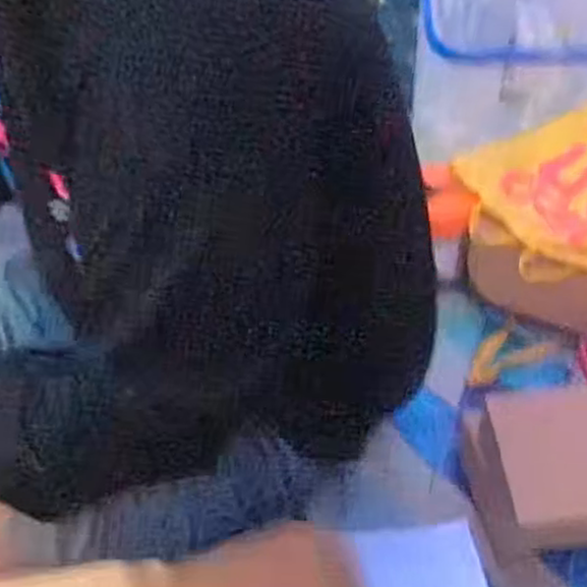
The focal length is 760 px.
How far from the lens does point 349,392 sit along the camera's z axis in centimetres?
72.0

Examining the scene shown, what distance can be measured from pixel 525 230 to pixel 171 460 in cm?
53.8

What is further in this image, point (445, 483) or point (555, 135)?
point (555, 135)

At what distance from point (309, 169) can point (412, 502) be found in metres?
0.360

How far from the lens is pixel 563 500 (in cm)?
78.8

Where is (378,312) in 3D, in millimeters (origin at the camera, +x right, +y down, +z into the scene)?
(83, 19, 715)

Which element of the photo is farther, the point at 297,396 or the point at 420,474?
the point at 420,474

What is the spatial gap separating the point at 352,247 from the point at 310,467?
208mm

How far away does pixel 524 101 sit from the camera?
1.116 m

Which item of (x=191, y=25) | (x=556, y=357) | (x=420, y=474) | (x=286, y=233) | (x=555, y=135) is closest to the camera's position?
(x=191, y=25)

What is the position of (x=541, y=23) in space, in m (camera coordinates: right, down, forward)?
(0.352, -0.379, 1.057)

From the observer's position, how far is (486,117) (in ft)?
3.775

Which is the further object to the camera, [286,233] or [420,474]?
[420,474]

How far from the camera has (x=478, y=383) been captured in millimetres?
944

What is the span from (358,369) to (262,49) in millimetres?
298

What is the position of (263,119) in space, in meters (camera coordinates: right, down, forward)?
(-0.022, -0.143, 0.645)

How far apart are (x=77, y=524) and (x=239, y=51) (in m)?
0.380

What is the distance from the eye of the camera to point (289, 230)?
67.7cm

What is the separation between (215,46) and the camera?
24.42 inches

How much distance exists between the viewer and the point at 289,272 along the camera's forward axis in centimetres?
68.7

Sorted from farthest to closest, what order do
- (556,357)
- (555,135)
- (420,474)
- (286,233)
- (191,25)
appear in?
(555,135), (556,357), (420,474), (286,233), (191,25)

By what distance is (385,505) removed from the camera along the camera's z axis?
751 millimetres

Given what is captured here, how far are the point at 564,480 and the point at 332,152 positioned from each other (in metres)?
0.438
